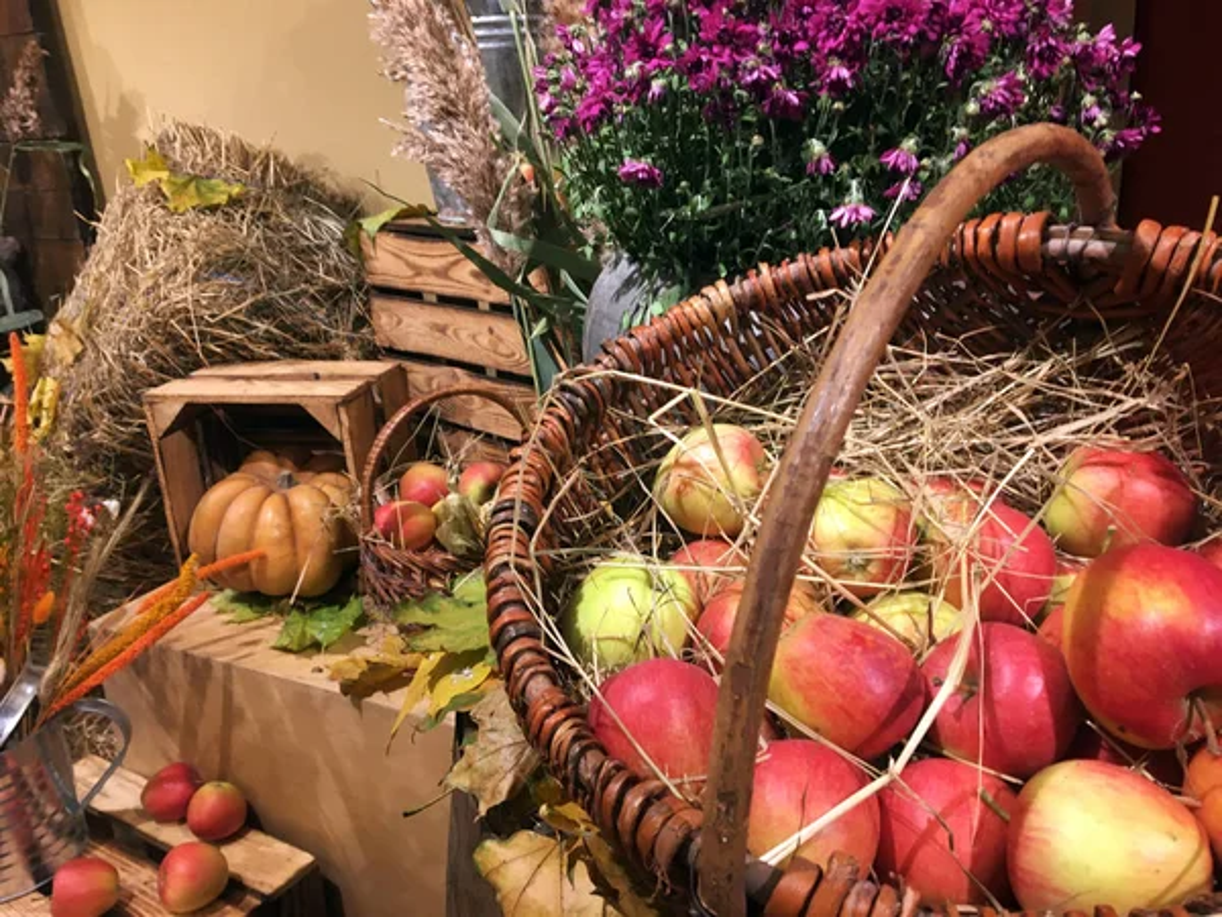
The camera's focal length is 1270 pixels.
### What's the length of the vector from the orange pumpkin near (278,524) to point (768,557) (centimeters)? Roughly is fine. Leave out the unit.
101

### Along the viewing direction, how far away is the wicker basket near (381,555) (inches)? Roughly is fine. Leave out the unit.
58

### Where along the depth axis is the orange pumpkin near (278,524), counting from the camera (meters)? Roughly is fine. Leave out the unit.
1.63

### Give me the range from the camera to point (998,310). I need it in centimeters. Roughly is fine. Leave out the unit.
119

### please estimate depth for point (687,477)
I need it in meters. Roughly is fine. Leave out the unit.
1.15

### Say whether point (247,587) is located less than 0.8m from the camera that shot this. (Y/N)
N

